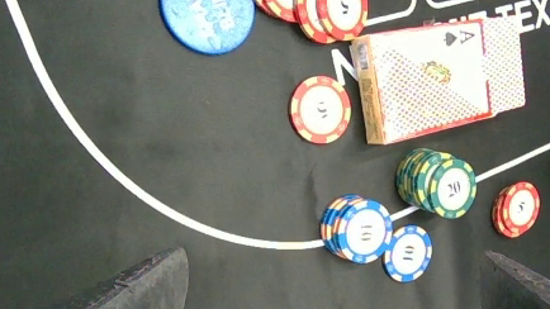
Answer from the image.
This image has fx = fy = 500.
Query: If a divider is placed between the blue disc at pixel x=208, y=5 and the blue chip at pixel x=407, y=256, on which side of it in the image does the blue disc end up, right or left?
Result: left
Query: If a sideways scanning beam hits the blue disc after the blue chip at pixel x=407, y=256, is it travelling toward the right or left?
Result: left
